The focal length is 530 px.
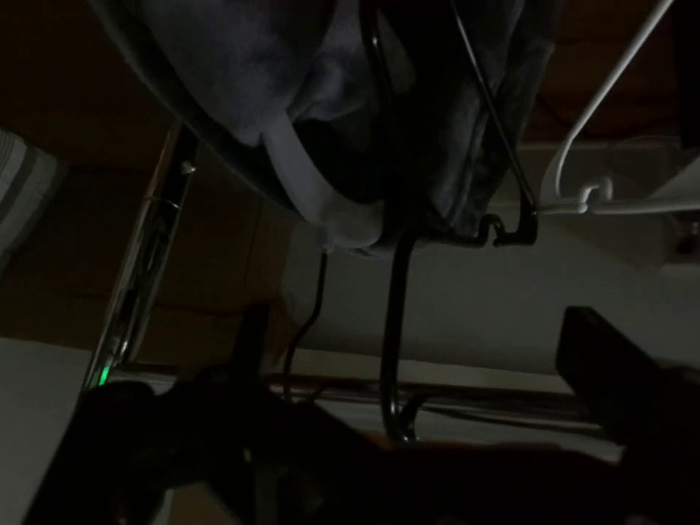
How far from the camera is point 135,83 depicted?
0.688 meters

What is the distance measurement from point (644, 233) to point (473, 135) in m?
1.010

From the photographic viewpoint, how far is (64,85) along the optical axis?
72.4 centimetres

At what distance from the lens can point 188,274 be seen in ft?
2.958

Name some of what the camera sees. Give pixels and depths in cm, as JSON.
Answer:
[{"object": "slim silver bottom railing", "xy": [499, 399], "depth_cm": 19.7}]

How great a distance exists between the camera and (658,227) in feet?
3.845

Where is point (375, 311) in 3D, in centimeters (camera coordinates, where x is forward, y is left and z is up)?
(122.3, -5.6, -11.2)

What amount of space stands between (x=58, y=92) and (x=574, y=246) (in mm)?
1031

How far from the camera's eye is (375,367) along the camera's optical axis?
1.143 m

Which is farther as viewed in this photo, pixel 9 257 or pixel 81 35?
pixel 9 257

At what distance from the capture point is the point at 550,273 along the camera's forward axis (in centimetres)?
118.4

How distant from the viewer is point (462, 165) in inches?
12.33

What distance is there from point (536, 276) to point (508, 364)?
0.204 meters

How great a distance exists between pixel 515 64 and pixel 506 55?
4.4cm

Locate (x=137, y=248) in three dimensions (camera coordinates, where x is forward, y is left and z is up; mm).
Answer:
(318, 129, 9)

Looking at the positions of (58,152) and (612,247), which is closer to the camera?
(58,152)

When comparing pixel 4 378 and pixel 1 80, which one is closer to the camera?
pixel 1 80

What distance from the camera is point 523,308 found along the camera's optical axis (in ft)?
3.837
